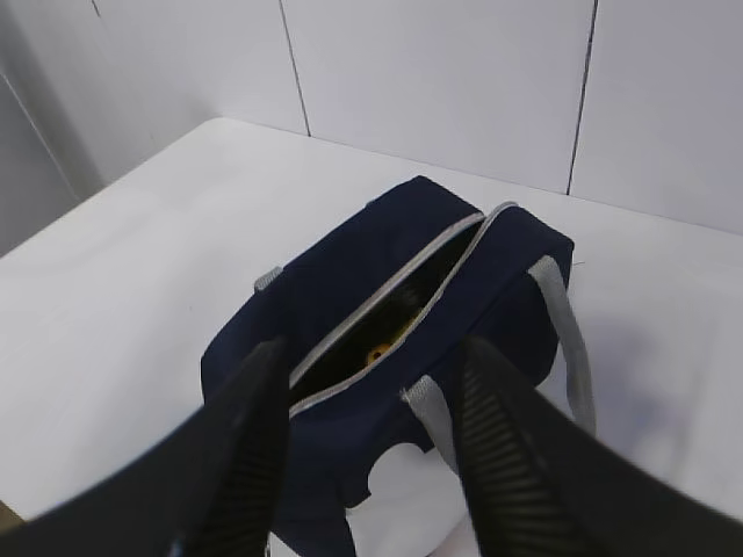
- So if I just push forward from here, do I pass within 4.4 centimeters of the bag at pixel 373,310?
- no
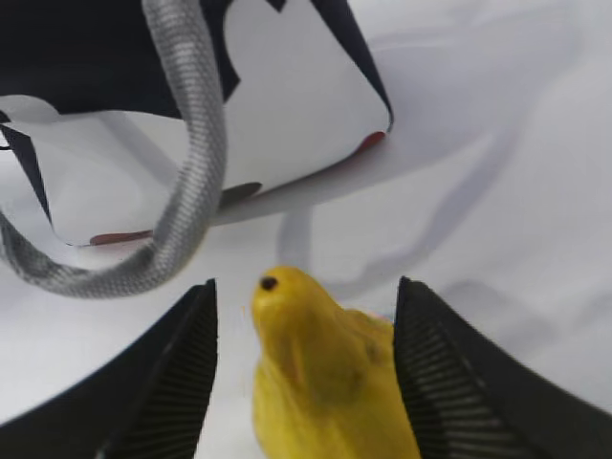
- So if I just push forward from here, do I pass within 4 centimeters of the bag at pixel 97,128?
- no
